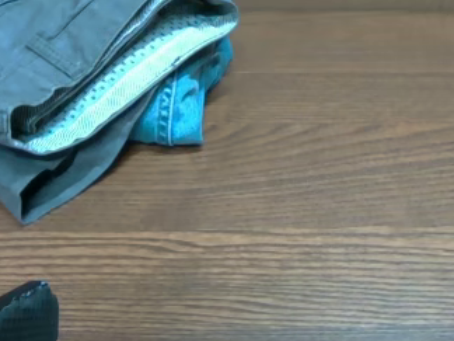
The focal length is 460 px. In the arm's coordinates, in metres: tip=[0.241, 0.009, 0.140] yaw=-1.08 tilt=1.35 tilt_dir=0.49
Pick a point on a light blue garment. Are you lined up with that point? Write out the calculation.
Light blue garment: pixel (170, 124)
Going straight down, the gripper lands: below the picture
Error right in the picture ≈ -0.082 m
Error up in the picture ≈ 0.241 m
Picture right, in the arm's axes = (cos(yaw), sin(yaw)) = (cos(-1.08), sin(-1.08)) = (0.471, -0.882)
Picture up, in the arm's axes = (-sin(yaw), cos(yaw)) = (0.882, 0.471)
Move = error right × picture right + error up × picture up = -0.082 × (0.471, -0.882) + 0.241 × (0.882, 0.471) = (0.174, 0.186) m
Goal = tip + move = (0.241, 0.009) + (0.174, 0.186) = (0.415, 0.195) m
Length of the move = √(0.174² + 0.186²) = 0.255 m
Lined up (within 0.02 m)? 0.255 ≥ 0.02, so no
